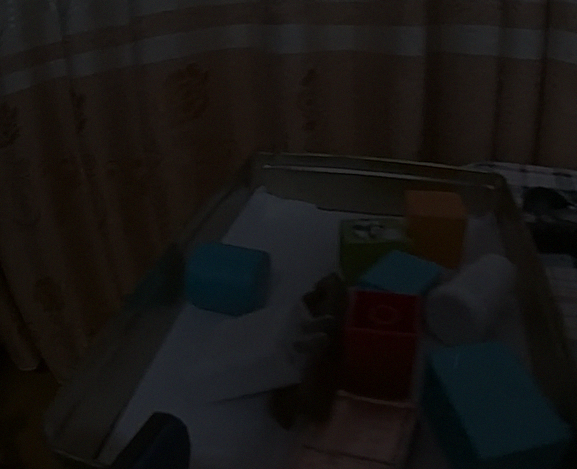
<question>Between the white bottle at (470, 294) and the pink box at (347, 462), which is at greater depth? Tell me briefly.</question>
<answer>I'd go with the white bottle.</answer>
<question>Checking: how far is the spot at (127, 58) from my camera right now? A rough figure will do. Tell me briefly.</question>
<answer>It's 633 mm away.</answer>
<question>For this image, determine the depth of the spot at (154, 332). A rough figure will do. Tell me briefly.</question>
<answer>The spot at (154, 332) sits about 241 mm away.</answer>
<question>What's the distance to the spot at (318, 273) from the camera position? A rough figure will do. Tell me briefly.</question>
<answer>Roughly 310 mm from the viewpoint.</answer>
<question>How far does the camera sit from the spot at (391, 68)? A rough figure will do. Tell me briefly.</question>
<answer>Looks like 522 mm.</answer>
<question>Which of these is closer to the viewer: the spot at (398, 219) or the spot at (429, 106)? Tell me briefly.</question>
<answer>The spot at (398, 219), by the look of it.</answer>
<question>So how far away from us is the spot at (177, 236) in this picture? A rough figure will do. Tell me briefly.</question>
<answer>Roughly 267 mm from the viewpoint.</answer>
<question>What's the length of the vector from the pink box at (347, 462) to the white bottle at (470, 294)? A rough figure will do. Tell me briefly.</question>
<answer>109 mm</answer>
